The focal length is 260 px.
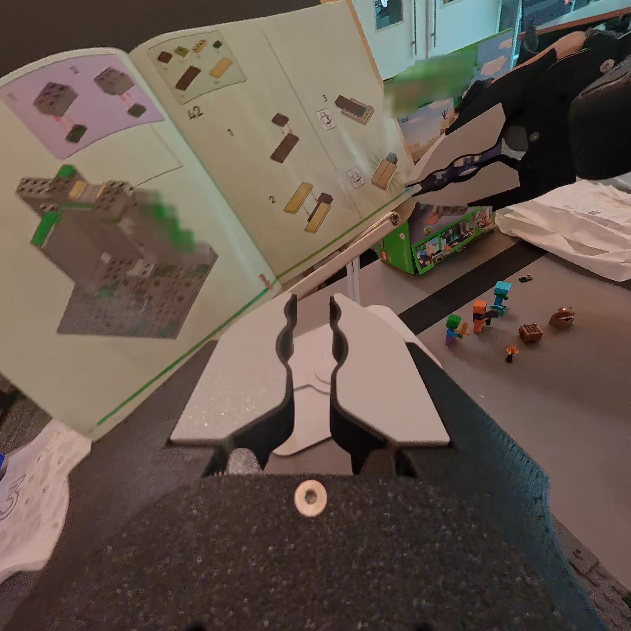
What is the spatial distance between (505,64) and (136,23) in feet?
1.40

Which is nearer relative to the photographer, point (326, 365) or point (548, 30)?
point (326, 365)

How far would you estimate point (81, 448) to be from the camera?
0.955ft

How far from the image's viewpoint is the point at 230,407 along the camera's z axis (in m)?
0.07

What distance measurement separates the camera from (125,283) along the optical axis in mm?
169

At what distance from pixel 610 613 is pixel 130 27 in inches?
18.55

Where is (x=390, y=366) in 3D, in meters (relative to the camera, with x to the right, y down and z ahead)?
(0.024, 0.016, 0.084)

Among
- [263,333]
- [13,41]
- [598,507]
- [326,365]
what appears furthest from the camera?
[326,365]

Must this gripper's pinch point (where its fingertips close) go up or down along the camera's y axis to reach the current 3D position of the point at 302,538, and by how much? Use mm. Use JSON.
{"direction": "down", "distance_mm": 46}

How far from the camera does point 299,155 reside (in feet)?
0.70

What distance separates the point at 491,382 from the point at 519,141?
22.7cm

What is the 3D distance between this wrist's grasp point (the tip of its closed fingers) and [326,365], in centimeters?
22.4

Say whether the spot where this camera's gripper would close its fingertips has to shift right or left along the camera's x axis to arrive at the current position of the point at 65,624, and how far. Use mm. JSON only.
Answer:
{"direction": "left", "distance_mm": 32}

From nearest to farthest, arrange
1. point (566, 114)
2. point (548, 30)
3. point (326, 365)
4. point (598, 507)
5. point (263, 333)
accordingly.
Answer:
point (263, 333), point (566, 114), point (598, 507), point (326, 365), point (548, 30)

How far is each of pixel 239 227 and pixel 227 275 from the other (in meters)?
0.04

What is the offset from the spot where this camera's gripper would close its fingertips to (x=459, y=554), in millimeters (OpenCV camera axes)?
(24, 48, -101)

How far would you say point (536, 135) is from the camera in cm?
19.3

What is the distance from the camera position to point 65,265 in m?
0.16

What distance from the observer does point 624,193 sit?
445 mm

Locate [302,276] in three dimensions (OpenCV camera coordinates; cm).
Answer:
(-1.1, -3.3, 22.3)

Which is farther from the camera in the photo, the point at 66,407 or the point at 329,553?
the point at 66,407

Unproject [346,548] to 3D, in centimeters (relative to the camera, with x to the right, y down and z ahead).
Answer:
(0.5, 3.8, 4.3)

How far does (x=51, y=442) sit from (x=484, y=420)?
459mm

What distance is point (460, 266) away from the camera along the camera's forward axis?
44.0 centimetres

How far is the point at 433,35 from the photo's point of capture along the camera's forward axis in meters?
4.00

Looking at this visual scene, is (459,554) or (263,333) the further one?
(263,333)

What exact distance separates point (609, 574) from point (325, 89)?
411 mm
